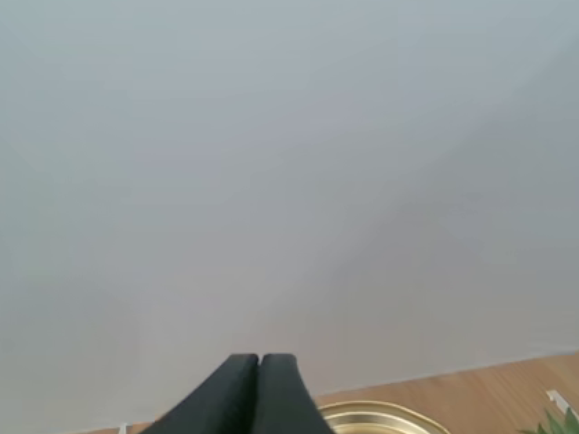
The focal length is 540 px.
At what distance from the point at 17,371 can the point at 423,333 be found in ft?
1.391

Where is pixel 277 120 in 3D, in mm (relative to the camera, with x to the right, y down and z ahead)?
(-10, -85, 483)

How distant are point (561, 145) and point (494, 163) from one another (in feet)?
0.231

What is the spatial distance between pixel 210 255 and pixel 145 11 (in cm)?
22.0

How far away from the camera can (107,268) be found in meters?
0.518

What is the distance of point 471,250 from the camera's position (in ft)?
1.795

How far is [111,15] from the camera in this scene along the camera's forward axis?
17.46 inches

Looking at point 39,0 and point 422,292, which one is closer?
point 39,0

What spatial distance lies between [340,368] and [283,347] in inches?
2.74

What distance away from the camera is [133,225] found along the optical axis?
50.6cm

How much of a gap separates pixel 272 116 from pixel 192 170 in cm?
8.7

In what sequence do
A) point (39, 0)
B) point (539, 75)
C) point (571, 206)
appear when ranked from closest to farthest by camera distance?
1. point (39, 0)
2. point (539, 75)
3. point (571, 206)

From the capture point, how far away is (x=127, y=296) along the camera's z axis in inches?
20.88

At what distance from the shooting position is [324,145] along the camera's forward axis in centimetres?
49.5

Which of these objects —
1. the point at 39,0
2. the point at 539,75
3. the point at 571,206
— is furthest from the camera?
the point at 571,206

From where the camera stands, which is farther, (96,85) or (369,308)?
(369,308)

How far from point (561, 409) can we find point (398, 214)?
0.844 feet

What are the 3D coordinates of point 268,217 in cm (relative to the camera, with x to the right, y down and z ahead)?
(-1.9, 0.1, 51.5)

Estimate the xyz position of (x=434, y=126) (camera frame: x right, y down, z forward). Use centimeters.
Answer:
(13.5, -8.4, 49.8)

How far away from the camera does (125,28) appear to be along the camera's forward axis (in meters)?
0.447

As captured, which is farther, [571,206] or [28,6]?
[571,206]

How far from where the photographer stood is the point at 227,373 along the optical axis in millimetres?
109

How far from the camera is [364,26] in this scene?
0.462 m
